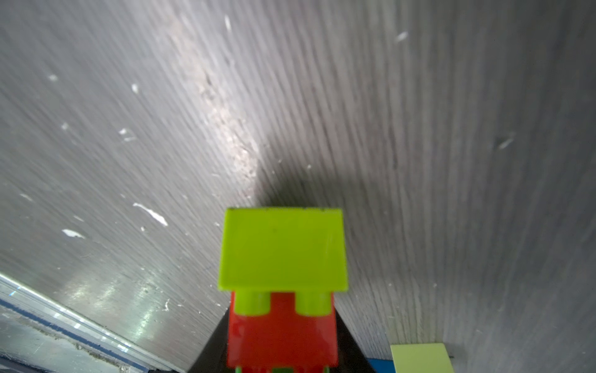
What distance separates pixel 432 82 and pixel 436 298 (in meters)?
0.100

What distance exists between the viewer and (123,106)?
6.5cm

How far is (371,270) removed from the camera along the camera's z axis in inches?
3.82

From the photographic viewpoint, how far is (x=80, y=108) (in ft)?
0.220

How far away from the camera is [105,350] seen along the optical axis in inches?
10.03

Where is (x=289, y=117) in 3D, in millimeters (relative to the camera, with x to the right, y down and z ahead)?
(1, -19, 60)

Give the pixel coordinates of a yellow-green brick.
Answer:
[283,249]

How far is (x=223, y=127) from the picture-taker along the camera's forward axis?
0.211ft

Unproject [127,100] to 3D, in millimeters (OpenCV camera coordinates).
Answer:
(-48, -25, 63)

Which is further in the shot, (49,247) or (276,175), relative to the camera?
(49,247)

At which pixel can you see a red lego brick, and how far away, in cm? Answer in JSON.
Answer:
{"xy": [281, 333], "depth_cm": 5.5}

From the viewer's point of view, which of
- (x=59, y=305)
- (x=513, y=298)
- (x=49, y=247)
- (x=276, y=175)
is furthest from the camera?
(x=59, y=305)

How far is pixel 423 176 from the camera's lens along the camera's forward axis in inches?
2.56

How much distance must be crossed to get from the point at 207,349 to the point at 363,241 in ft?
0.217

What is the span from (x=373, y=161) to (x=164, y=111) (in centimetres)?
6.5

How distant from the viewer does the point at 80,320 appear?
203 millimetres

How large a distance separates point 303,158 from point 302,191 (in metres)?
0.013

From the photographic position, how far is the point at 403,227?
0.258 feet

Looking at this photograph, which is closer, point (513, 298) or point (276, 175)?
point (276, 175)
